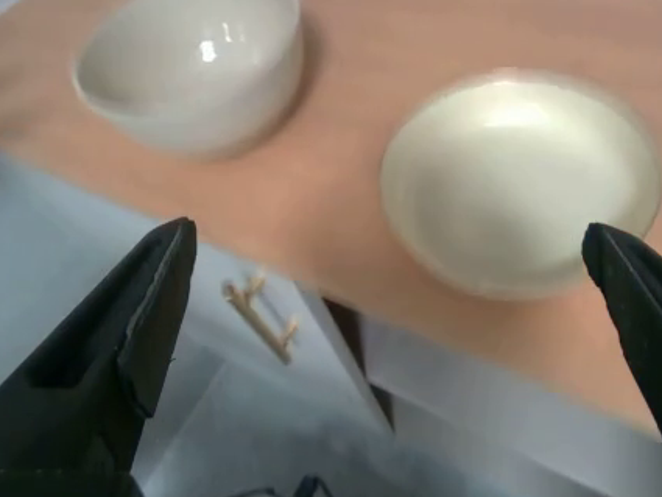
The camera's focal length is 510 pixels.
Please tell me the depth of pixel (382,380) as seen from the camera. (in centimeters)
60 cm.
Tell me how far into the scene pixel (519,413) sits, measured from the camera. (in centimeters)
54 cm.
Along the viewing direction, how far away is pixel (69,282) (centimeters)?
73 cm.
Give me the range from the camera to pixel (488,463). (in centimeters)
77 cm.
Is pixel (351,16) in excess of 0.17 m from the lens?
Yes.
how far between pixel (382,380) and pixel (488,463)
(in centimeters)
31 cm.
